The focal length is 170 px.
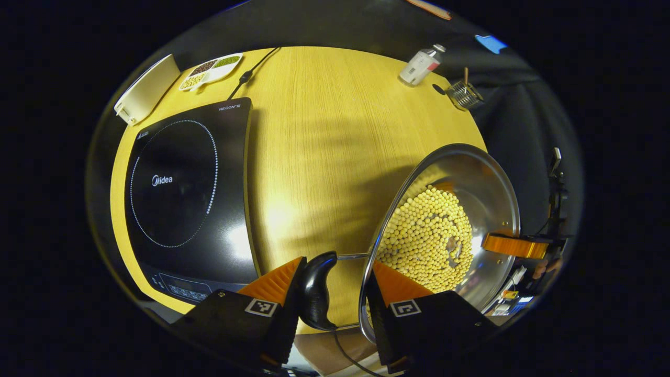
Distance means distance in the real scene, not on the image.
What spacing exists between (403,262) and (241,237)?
0.633ft

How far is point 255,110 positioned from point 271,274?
0.277m

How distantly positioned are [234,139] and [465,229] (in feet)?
1.174

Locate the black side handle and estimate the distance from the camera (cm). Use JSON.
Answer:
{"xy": [316, 293], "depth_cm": 10.0}

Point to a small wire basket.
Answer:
[465, 94]

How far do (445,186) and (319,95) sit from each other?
0.276 meters

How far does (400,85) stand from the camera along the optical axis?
0.315 meters

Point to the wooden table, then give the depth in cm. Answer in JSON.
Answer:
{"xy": [335, 131], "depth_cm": 25.5}

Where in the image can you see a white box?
(146, 88)

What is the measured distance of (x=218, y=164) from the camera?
0.540ft

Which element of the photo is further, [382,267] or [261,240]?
[261,240]

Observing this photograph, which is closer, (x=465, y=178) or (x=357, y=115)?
(x=465, y=178)

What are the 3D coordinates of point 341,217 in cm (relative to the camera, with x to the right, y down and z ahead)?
(0.8, 3.9, 23.4)

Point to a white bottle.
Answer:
[421, 65]

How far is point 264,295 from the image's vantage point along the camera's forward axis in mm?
77

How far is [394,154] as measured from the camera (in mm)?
269

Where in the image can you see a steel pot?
[487,183]

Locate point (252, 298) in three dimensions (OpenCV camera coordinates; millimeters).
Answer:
(-46, 65, 66)

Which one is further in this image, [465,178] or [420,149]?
[420,149]

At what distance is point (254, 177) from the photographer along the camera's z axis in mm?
216

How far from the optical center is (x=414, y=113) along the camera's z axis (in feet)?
0.992

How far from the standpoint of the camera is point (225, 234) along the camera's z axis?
0.516 ft

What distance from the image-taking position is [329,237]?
0.226m
